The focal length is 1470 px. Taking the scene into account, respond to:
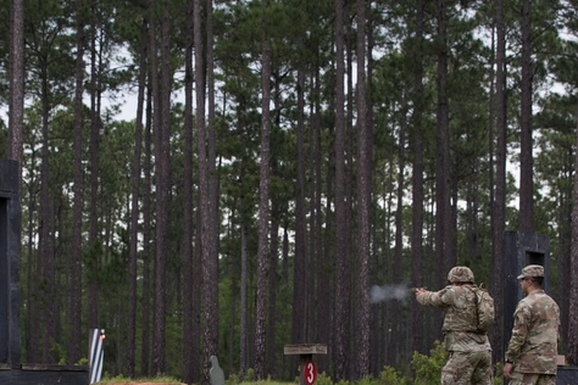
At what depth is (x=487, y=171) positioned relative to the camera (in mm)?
77648

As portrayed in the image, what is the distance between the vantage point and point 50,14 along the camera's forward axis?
52283mm

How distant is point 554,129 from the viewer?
7062 cm

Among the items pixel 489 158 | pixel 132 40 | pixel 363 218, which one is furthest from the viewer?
pixel 489 158

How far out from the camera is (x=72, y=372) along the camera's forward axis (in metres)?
12.5

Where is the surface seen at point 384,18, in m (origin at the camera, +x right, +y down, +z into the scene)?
(3.86, -7.04, 60.44)

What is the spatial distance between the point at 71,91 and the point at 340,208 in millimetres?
24631

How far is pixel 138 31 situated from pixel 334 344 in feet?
48.1

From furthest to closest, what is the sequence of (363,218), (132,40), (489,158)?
(489,158) > (132,40) > (363,218)

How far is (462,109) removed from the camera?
71.6 metres

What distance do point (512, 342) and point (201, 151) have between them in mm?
27534

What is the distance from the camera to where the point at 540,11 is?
5825 centimetres

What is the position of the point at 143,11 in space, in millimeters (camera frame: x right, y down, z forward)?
(-5242, -6507, 52897)

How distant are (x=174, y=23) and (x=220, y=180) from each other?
51.1 ft

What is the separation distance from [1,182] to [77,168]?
44.5m

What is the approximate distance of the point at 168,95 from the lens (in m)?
49.9

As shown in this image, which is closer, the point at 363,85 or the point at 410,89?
the point at 363,85

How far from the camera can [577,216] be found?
3921 centimetres

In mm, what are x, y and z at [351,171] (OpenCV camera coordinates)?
(2576, -871, 60964)

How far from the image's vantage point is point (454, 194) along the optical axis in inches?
2851

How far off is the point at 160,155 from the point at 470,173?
28.7m

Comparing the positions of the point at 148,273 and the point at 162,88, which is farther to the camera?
the point at 148,273
